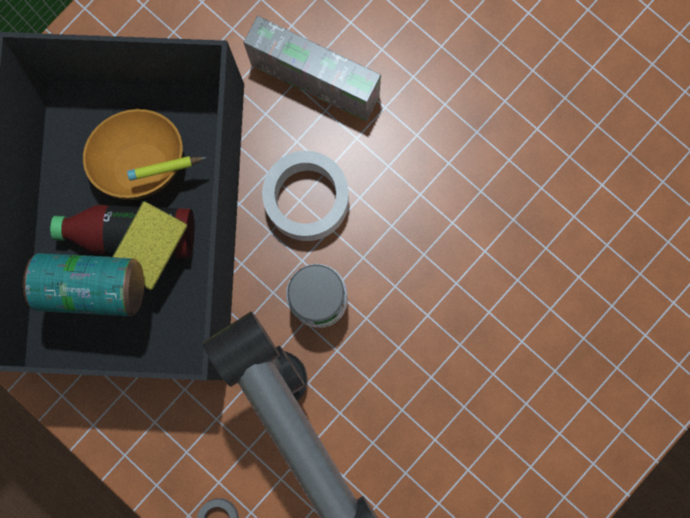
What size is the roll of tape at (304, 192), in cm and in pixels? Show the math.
Actual span ≈ 11.0 cm
Edges: (286, 155), (326, 235)
Span in pixels = √((326 - 286)² + (235 - 155)²) = 89 px
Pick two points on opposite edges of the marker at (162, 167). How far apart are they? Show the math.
Actual span ≈ 9.6 cm
Edges: (127, 176), (206, 157)
Span in pixels = √((206 - 127)² + (176 - 157)²) = 81 px
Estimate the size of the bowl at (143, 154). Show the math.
Actual span ≈ 12.1 cm
Edges: (83, 154), (181, 154)
Span in pixels = 181 - 83 = 98 px
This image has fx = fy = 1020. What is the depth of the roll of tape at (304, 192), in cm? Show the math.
Depth = focal length · actual span / span in pixels = 1020 · 11.0 / 89 = 126.1 cm
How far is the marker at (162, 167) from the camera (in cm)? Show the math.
Depth = focal length · actual span / span in pixels = 1020 · 9.6 / 81 = 120.9 cm
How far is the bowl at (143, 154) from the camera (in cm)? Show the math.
Depth = focal length · actual span / span in pixels = 1020 · 12.1 / 98 = 125.9 cm
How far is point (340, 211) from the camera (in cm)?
124.2
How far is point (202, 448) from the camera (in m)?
1.258
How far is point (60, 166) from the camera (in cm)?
130.0
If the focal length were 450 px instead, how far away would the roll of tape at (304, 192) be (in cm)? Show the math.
Depth = focal length · actual span / span in pixels = 450 · 11.0 / 89 = 55.6 cm
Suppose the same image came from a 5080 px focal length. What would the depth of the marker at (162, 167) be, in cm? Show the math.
Depth = focal length · actual span / span in pixels = 5080 · 9.6 / 81 = 602.1 cm
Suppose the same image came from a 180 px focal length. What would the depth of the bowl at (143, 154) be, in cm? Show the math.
Depth = focal length · actual span / span in pixels = 180 · 12.1 / 98 = 22.2 cm
